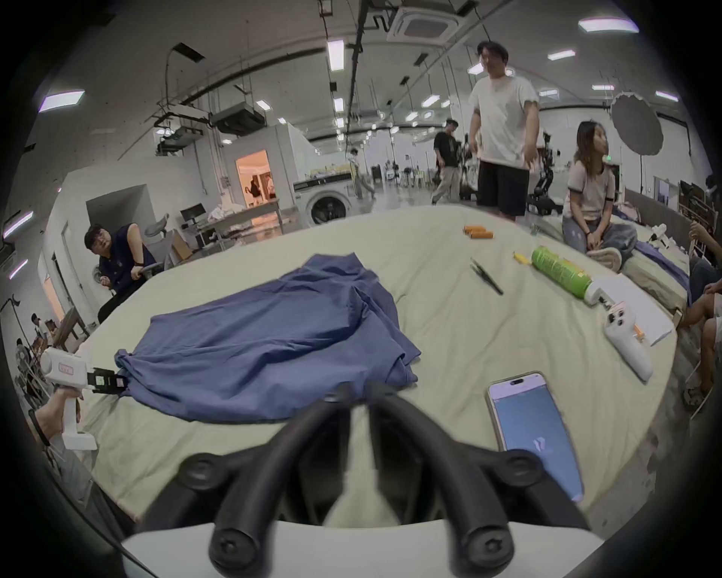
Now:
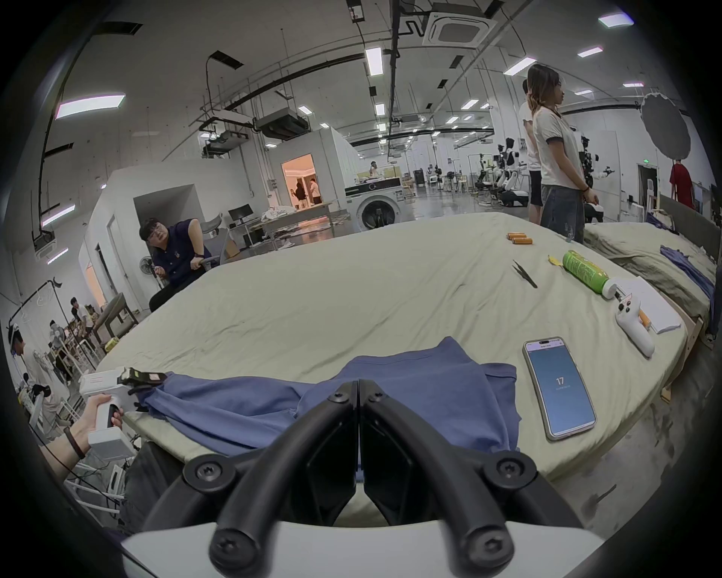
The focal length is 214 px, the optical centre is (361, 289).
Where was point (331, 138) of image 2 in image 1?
[287, 134]
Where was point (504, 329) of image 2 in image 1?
[459, 360]
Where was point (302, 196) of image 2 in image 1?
[257, 194]
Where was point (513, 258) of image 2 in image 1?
[470, 256]
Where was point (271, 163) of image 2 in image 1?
[225, 159]
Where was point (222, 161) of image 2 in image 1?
[176, 159]
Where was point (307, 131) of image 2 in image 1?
[263, 127]
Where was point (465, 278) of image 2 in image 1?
[410, 284]
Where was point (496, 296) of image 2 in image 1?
[450, 308]
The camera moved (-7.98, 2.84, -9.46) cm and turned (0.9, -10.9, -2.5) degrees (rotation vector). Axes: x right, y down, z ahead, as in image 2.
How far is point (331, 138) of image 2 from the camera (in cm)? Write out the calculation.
Match in image 1: (287, 134)
Lens distortion: too large to triangulate
Estimated depth ≈ 576.0 cm
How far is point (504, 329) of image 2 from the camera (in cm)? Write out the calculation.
Match in image 1: (459, 360)
Lens distortion: too large to triangulate
Estimated depth ≈ 29.7 cm
